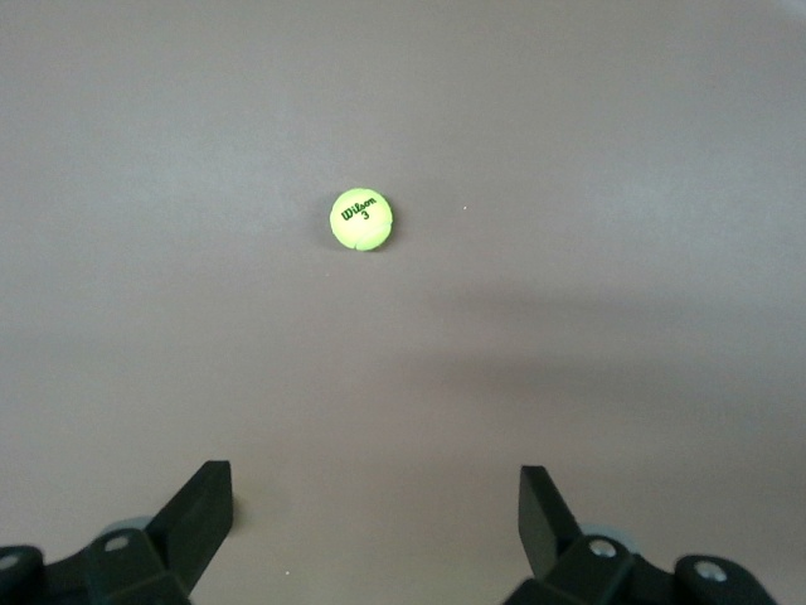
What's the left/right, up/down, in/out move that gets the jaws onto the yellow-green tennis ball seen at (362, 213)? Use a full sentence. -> Relative to the jaws and in their own frame, the yellow-green tennis ball seen at (362, 213) is 0.038 m to the left, 0.131 m up and 0.373 m forward.
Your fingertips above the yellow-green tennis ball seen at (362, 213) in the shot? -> No.
